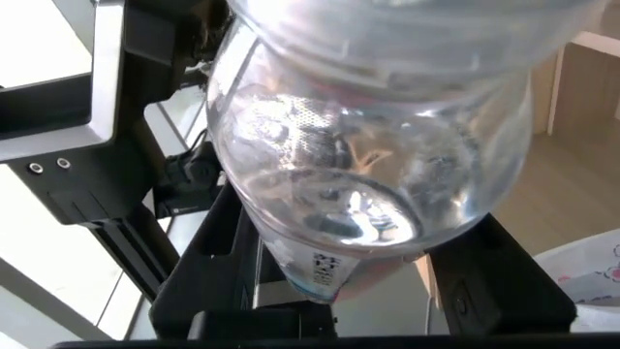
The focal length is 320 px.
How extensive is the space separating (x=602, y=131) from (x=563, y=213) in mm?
292

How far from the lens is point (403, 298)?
1.28 m

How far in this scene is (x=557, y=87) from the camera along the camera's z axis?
67.3 centimetres

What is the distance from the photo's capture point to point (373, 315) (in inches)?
49.92

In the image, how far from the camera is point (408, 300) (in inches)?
49.94

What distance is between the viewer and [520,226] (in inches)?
23.81

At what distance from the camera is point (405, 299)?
1275 millimetres

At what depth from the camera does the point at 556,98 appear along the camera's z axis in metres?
0.69

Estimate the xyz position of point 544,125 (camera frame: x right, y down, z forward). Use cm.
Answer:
(54.2, -11.3, 72.8)

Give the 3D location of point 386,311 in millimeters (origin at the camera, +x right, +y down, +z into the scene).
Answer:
(302, 552, 1265)

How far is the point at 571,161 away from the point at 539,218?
0.638ft

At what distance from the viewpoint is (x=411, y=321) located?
120.2 centimetres

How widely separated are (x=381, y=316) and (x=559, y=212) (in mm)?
841

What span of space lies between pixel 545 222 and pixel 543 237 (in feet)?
0.12

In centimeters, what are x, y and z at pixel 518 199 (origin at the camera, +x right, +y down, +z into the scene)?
(43.3, 5.2, 65.5)

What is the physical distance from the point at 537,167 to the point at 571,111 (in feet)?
0.48

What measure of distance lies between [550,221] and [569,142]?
268mm

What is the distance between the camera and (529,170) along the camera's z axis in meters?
0.70
